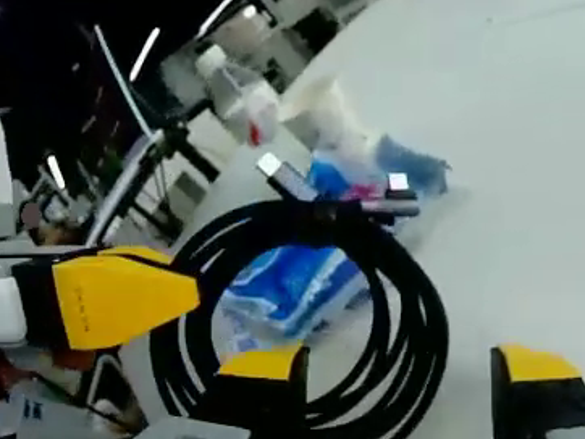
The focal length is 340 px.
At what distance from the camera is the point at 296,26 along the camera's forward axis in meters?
2.870

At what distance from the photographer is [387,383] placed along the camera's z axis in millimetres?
163

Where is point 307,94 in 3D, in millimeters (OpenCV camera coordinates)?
(11, -118, 311)

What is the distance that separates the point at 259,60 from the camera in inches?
159.53

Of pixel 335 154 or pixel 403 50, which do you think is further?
pixel 403 50

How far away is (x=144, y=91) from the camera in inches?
182.68

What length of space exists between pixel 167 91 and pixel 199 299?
5.374 metres

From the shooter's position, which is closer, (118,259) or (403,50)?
(118,259)

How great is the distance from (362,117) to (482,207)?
0.763 feet

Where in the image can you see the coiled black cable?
[319,317]

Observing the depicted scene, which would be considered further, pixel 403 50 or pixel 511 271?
pixel 403 50

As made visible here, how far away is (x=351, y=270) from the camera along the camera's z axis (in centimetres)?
22.5

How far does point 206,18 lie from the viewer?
443.0cm

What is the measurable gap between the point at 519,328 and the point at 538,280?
0.088 ft

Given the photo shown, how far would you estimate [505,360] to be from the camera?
0.078 m

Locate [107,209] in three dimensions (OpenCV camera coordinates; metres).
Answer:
(-0.323, -0.009, 0.528)

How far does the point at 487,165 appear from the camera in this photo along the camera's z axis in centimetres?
20.1

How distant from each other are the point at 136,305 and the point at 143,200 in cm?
167.0
